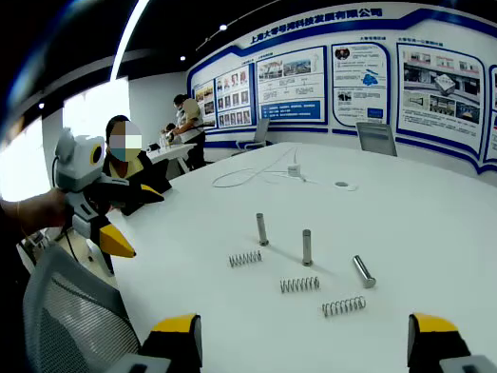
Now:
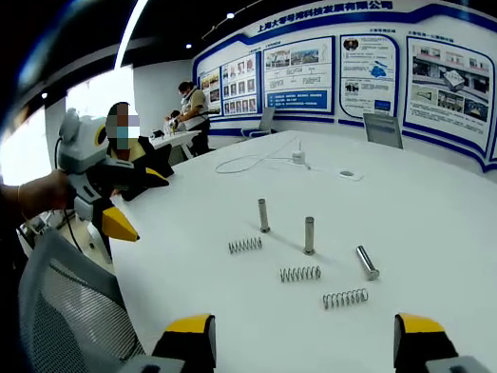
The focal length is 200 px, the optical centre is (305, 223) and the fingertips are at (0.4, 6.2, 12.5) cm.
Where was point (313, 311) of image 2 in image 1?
[312, 320]
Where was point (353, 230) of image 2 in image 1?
[350, 240]
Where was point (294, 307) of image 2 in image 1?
[294, 317]
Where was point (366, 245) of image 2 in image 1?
[362, 255]
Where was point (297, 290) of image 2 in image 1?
[297, 300]
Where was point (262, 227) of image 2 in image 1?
[261, 241]
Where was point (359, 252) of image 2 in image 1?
[356, 261]
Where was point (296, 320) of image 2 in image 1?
[297, 328]
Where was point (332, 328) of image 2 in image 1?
[331, 336]
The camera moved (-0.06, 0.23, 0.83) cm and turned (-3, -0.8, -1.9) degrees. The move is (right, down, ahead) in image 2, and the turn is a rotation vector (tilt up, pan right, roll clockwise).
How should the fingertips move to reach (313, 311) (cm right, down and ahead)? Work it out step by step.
In image 1: (312, 320)
Lens distortion: small
Without the rotation = (312, 320) rotated by (3, 0.8, 1.9) degrees = (312, 308)
Parallax in y = 308 − 311 = -3 px, too small to triangulate
Depth ≈ 21.0 cm
Right of the camera ≈ 0.8 cm
Down from the camera ≈ 9.9 cm
Offset = (right, down, depth) − fingertips = (0.8, 9.9, 21.0) − (0.4, 6.2, 12.5) = (0.4, 3.7, 8.5) cm
Would the fingertips close on that exact spot? no
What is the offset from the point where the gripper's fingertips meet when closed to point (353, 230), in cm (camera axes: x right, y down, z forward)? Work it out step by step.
In image 1: (350, 240)
Lens distortion: small
Without the rotation = (350, 240) rotated by (3, 0.8, 1.9) degrees = (352, 231)
Parallax in x = 352 − 353 = -1 px, too small to triangulate
Depth ≈ 33.9 cm
Right of the camera ≈ 8.3 cm
Down from the camera ≈ 1.3 cm
Offset = (right, down, depth) − fingertips = (8.3, 1.3, 33.9) − (0.4, 6.2, 12.5) = (7.9, -4.9, 21.4) cm
Would the fingertips close on that exact spot? no
